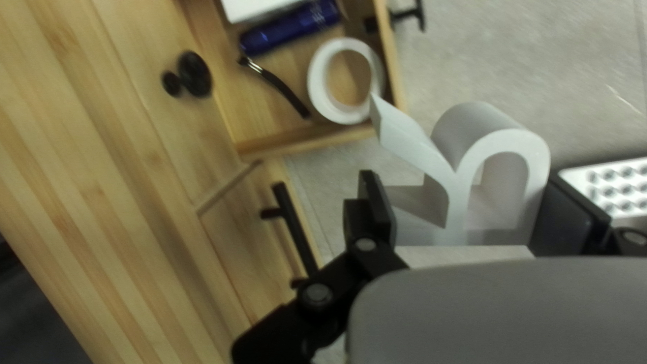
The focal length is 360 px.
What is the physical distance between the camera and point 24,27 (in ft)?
0.717

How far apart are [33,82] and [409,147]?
0.789 feet

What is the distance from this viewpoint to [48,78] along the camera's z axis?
0.229m

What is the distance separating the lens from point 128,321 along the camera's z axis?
0.317 metres

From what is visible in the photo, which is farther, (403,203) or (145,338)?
(145,338)

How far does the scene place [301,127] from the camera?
14.20 inches

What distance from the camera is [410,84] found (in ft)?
1.087

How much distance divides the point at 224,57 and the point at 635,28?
33.8cm

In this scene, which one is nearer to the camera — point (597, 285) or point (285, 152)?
point (597, 285)

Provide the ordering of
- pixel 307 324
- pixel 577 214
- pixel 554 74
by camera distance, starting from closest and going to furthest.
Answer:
1. pixel 307 324
2. pixel 577 214
3. pixel 554 74

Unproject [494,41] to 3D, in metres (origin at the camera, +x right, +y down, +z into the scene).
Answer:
(0.143, -0.119, 0.301)

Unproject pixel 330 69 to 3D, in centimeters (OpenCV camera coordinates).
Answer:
(0.8, -10.4, 32.7)

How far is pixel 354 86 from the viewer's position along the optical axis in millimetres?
328

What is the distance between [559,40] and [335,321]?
0.993 feet

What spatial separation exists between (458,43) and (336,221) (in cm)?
21.6

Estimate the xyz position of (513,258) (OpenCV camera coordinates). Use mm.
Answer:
(197, 76, 374)

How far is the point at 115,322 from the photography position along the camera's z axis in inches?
12.69

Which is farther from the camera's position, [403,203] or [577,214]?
[403,203]

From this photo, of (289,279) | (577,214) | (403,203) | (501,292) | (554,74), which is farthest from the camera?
(289,279)

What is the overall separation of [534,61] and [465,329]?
0.994ft

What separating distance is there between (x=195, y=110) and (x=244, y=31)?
0.289 feet

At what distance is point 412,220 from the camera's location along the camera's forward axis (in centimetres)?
14.9

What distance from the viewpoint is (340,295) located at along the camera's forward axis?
10.2 cm
